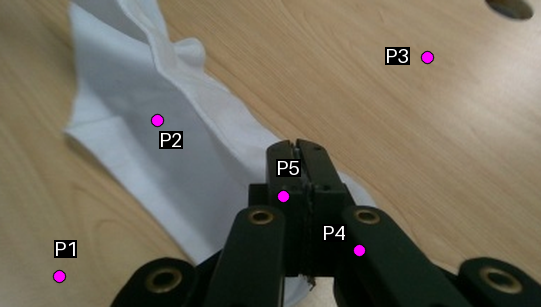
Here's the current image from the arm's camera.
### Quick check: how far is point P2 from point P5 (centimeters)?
13.0 centimeters.

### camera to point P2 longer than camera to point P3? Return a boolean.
False

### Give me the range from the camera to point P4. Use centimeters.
6.2 centimeters.

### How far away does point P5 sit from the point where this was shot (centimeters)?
7.8 centimeters.

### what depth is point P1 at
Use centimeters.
15.9 centimeters.

